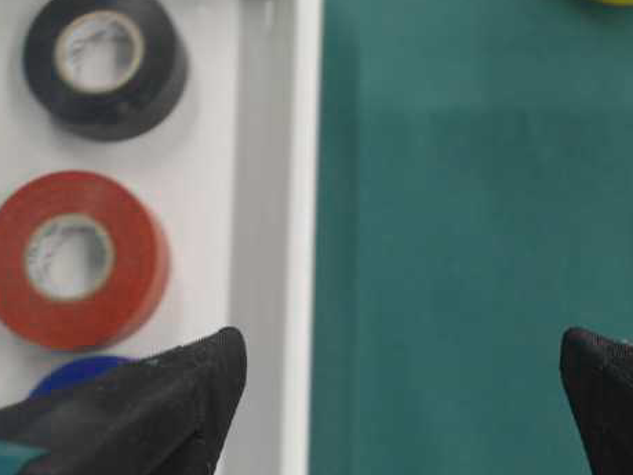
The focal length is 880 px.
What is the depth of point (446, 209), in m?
0.382
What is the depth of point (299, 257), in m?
0.340
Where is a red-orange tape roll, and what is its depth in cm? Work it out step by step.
Location: (62, 206)
Edges: (8, 199), (137, 328)
Span in the image = √((137 - 8)² + (328 - 199)²) = 182 px
True span ≈ 7.7 cm
Depth = focal length · true span / span in the image = 880 · 7.7 / 182 = 37.2 cm
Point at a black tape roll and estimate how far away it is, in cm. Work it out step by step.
Location: (120, 109)
Edges: (25, 66), (186, 66)
Span in the image = 186 - 25 = 161 px
True span ≈ 6.9 cm
Depth = focal length · true span / span in the image = 880 · 6.9 / 161 = 37.7 cm
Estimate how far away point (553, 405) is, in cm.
36.8
